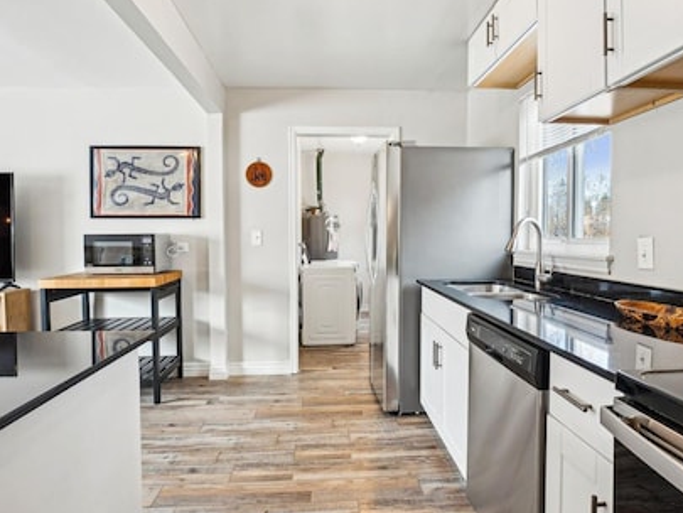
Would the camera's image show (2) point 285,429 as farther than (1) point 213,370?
No

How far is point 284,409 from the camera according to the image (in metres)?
3.05

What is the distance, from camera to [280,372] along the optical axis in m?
3.80

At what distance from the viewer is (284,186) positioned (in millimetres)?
3708

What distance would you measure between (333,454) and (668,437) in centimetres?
192

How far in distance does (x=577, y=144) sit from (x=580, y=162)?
0.10 metres

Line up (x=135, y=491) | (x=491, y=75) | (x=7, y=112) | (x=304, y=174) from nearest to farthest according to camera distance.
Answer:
(x=135, y=491)
(x=491, y=75)
(x=7, y=112)
(x=304, y=174)

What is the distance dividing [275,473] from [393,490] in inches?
22.7

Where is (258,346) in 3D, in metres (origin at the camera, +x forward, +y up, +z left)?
(3.79, -0.74, 0.67)

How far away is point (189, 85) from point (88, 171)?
4.47 feet

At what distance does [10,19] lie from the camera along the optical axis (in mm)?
2427

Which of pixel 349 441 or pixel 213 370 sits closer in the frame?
pixel 349 441

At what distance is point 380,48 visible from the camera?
9.29ft

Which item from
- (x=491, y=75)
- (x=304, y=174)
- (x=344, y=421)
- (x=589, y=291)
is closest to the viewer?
(x=589, y=291)

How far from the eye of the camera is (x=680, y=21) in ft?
3.50

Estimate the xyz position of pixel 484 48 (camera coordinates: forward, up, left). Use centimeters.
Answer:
(235, 110, -76)

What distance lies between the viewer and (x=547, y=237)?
8.55ft

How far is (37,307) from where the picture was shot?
3648 millimetres

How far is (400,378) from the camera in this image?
2.88 metres

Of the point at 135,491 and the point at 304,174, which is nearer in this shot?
the point at 135,491

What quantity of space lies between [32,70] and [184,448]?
2.78m

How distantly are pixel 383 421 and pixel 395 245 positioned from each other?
108 cm

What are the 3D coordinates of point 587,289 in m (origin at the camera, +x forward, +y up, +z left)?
(2.01, -0.14, -1.09)
